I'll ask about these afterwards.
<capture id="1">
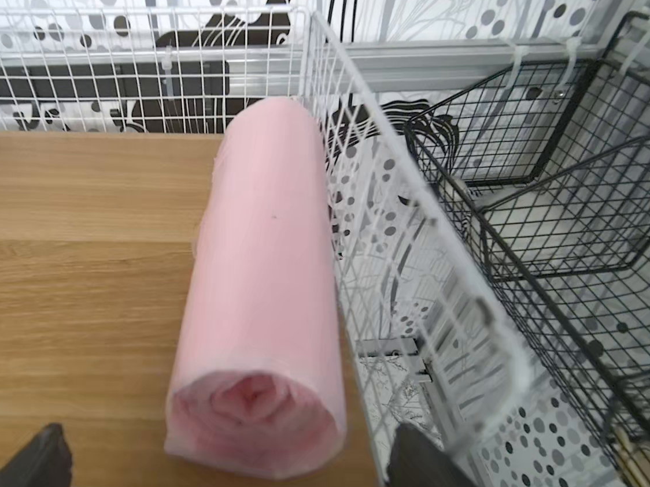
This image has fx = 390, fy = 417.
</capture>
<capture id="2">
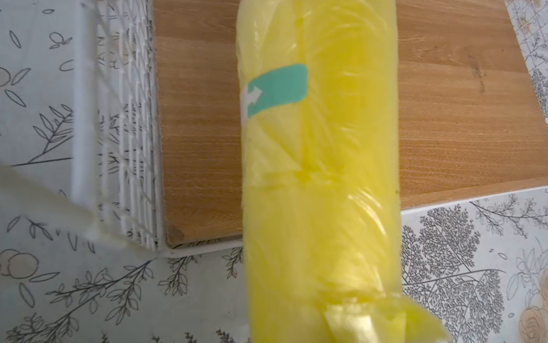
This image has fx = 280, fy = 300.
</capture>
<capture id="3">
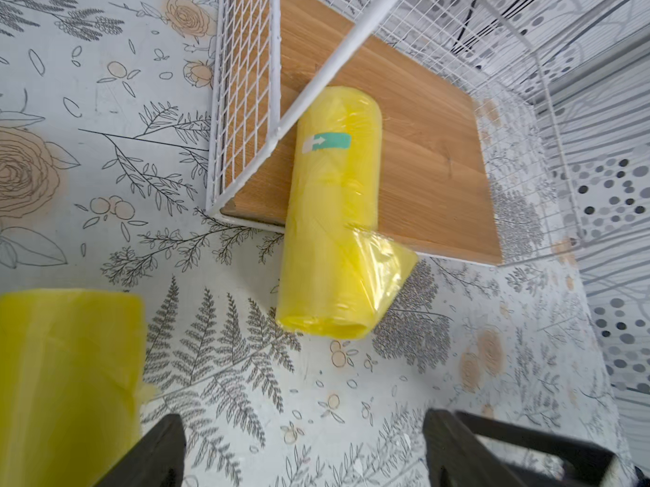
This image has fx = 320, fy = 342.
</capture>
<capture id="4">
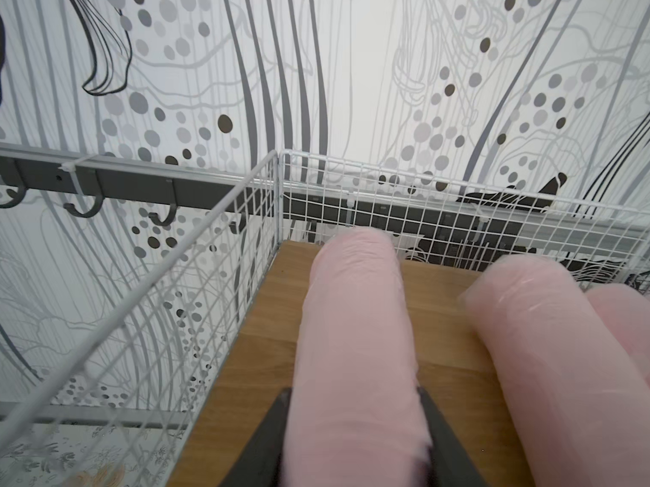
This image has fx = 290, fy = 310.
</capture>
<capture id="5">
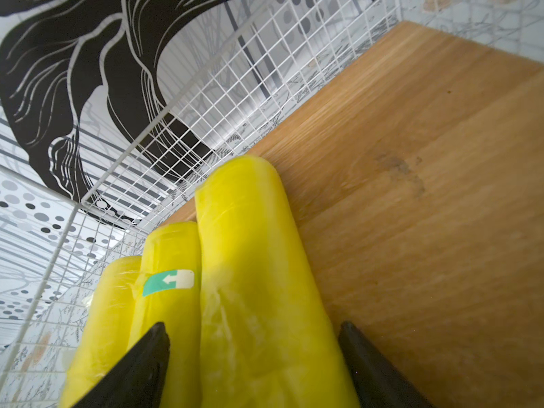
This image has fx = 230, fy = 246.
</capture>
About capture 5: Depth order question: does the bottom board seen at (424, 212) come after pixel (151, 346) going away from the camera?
yes
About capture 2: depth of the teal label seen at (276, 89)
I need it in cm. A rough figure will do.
8
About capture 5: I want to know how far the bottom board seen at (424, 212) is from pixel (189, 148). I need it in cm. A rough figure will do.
27
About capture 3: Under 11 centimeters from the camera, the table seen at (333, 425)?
no
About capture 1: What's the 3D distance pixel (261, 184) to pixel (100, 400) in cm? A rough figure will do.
9
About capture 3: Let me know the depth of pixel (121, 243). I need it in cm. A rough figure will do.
15
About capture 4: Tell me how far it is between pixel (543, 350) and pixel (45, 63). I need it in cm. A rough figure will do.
43
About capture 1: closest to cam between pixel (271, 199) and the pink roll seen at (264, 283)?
pink roll seen at (264, 283)
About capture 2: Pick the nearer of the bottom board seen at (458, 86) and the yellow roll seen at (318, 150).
yellow roll
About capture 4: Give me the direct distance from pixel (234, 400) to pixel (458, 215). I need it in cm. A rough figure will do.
27
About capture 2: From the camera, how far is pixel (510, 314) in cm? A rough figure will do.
16
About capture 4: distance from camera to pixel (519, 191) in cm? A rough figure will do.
31
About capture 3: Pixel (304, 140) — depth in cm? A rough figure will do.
18
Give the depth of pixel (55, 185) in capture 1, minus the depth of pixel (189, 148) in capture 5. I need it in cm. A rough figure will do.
-11
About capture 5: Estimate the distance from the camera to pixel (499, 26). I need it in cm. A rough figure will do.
14
